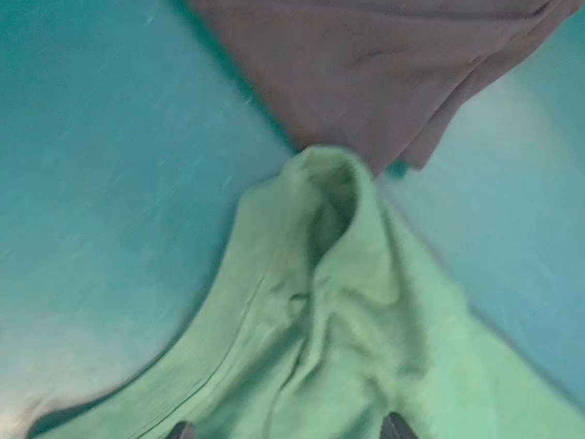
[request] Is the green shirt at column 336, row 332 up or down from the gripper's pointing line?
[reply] down
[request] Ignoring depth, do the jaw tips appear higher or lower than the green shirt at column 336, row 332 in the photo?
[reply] lower
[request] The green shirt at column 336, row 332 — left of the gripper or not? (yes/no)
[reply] no
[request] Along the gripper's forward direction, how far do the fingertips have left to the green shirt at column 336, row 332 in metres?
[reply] roughly 0.086 metres
